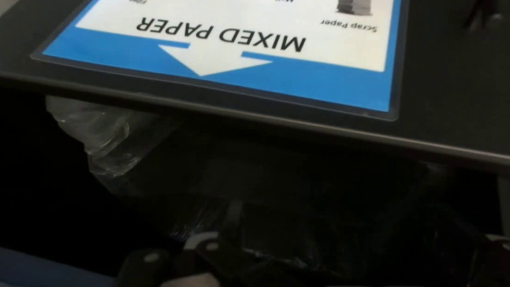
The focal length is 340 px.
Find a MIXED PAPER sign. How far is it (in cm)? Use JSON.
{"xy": [233, 51], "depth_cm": 27.7}
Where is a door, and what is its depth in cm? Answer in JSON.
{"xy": [455, 88], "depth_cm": 24.6}
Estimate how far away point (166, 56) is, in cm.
27.6
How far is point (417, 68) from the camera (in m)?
0.258
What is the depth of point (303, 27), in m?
0.290
